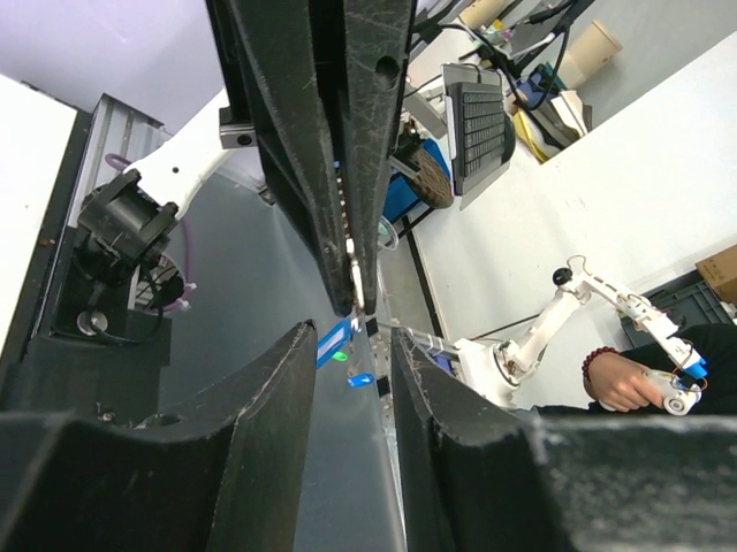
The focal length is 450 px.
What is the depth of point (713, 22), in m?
2.186
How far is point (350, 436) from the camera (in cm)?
69.0
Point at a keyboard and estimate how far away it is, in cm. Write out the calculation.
Pixel: (479, 115)
Opposite edges: (475, 83), (481, 177)
Span in pixels = √((481 − 475)² + (177 − 83)²) = 94 px
Actual span ≈ 13.6 cm
Distance from the camera = focal length × actual span / span in pixels = 450 × 13.6 / 94 = 65.1 cm
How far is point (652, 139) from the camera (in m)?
2.091
